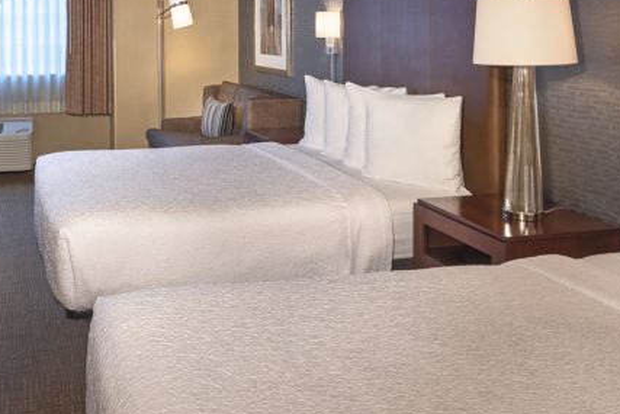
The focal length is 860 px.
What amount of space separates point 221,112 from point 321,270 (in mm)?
3408

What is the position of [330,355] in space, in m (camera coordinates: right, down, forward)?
(0.04, 0.34, 2.01)

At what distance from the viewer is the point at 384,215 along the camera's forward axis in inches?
154

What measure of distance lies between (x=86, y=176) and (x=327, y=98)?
1.67 m

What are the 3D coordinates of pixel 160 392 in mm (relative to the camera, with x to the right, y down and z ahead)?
(-313, 388, 1765)

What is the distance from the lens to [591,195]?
3776 millimetres

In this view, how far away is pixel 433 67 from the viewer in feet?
15.4

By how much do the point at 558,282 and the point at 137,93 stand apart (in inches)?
238

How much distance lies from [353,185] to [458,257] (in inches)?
23.3

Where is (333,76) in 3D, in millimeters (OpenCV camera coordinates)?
(146, -918, 6182)

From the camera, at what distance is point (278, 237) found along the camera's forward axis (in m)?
3.69

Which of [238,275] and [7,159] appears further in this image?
[7,159]

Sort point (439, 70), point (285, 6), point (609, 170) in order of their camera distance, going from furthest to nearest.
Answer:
point (285, 6), point (439, 70), point (609, 170)

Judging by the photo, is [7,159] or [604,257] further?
[7,159]

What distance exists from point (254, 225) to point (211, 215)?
0.62 feet

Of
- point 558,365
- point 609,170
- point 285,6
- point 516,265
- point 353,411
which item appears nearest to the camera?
point 353,411

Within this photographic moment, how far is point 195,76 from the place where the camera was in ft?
27.0

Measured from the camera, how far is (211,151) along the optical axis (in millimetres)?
5099

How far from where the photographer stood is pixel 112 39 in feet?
26.1

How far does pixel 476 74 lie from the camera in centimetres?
434

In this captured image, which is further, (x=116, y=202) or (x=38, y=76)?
(x=38, y=76)

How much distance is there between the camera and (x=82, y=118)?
8.18 metres

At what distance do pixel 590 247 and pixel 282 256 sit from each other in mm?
1199
